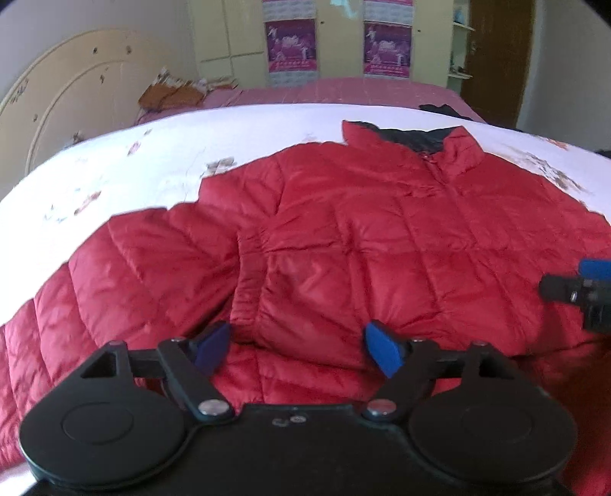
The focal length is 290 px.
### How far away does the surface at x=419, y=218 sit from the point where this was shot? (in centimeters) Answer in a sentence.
The estimated depth of the surface at x=419, y=218 from the camera is 20.2 cm.

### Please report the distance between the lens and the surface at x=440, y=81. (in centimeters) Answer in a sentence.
Relative to the camera, the surface at x=440, y=81 sits at a depth of 178.8 cm.

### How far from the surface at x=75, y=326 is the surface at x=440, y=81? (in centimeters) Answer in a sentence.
The distance of the surface at x=440, y=81 from the surface at x=75, y=326 is about 258.0 cm.

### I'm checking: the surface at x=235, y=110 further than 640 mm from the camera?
no

